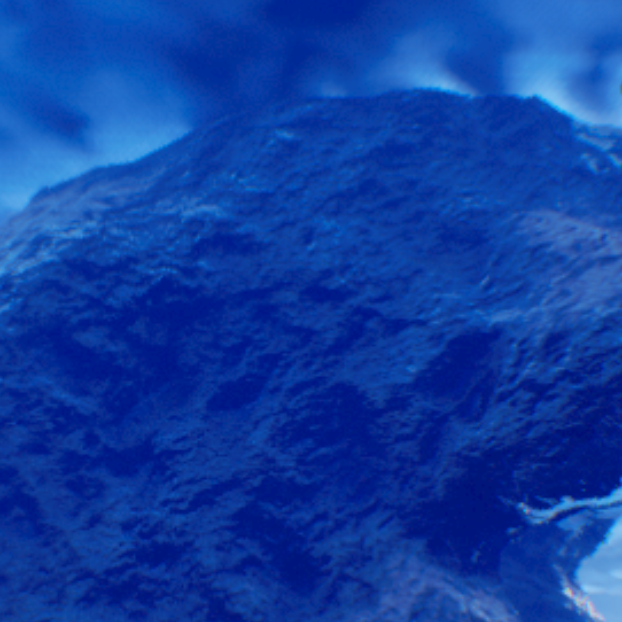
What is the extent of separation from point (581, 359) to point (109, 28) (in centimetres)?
580

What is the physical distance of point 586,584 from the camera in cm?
2100

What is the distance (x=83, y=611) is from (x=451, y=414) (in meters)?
3.80

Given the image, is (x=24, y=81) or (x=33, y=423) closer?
(x=33, y=423)

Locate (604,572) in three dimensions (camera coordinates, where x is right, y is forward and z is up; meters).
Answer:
(7.50, 20.20, -7.00)

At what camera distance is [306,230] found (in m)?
8.16

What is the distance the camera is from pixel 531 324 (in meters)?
6.83

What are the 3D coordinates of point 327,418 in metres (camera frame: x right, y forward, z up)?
(0.12, 7.52, -1.13)

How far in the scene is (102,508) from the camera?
6.80 meters

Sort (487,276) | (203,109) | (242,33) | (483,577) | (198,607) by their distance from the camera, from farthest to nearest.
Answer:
(203,109), (242,33), (487,276), (483,577), (198,607)

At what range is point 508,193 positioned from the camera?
8.51 m

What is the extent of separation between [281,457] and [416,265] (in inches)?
95.0

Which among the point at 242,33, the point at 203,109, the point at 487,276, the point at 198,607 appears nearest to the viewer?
the point at 198,607

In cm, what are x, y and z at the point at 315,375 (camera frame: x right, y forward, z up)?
(0, 761, -70)

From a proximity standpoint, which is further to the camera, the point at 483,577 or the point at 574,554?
the point at 574,554

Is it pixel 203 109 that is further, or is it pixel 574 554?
pixel 203 109

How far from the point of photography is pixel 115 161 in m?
9.56

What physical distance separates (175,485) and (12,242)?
3459 mm

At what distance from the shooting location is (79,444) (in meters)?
7.16

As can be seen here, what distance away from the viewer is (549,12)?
27.1ft

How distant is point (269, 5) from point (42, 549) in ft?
19.4

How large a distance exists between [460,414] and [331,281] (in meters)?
2.00

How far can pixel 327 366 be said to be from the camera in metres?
7.62
